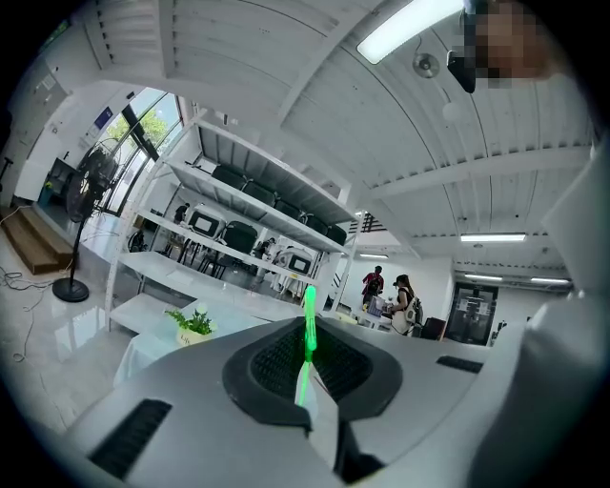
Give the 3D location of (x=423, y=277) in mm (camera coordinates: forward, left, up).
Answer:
(3616, -3613, -1005)

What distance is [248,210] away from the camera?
1.380m

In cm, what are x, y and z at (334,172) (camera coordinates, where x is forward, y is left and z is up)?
(211.6, -45.6, 114.3)

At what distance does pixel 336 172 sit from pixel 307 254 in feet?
4.858

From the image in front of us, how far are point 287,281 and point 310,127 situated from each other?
3652mm

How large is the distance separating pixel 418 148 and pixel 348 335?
2.330 meters

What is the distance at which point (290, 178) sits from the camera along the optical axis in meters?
1.382

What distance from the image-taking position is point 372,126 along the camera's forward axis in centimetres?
139.6

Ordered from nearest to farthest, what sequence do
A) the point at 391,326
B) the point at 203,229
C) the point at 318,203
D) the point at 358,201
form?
the point at 203,229, the point at 318,203, the point at 391,326, the point at 358,201

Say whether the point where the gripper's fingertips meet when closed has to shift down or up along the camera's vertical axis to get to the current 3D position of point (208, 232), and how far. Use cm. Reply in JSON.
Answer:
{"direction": "up", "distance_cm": 15.9}

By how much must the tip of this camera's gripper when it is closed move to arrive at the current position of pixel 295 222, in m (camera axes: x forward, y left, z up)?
(1.132, 0.089, 0.250)

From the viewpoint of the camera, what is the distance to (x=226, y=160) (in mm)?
1377

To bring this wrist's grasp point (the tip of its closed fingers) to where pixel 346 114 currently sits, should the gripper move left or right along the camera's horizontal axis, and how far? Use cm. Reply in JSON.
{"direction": "right", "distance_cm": 50.1}

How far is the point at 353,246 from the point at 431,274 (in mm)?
3839

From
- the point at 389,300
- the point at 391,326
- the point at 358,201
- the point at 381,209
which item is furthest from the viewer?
the point at 389,300

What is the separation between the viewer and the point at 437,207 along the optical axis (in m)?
2.082

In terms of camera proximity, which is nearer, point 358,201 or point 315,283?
point 315,283

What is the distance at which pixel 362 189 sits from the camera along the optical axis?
2445 mm

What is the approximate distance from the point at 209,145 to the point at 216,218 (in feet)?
2.864

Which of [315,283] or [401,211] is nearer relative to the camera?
[315,283]

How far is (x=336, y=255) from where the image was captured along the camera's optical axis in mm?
2030

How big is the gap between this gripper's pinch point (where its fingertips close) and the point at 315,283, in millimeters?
1292

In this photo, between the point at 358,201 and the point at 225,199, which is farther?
the point at 358,201

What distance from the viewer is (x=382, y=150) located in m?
1.656

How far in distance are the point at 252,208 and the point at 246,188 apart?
203mm

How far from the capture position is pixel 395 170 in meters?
1.874

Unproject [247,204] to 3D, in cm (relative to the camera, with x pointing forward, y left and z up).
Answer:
(122.8, 52.5, 36.9)
